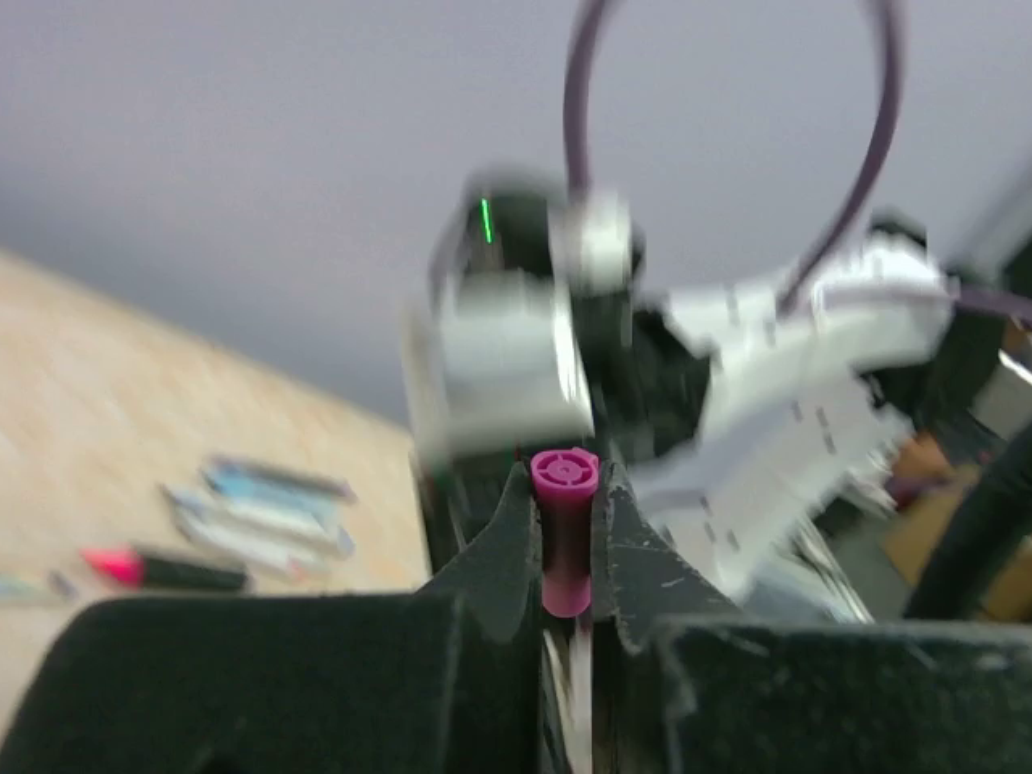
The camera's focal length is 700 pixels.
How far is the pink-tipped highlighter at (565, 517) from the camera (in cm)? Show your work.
True size ≈ 3.2 cm
Endpoints: (565, 450), (565, 616)
Size in the image = 616 - 450 = 166 px
Depth = focal length * true size / size in the image = 700 * 3.2 / 166 = 13.5 cm
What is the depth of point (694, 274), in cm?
77.5
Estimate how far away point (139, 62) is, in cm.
60.6
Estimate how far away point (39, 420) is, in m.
0.489
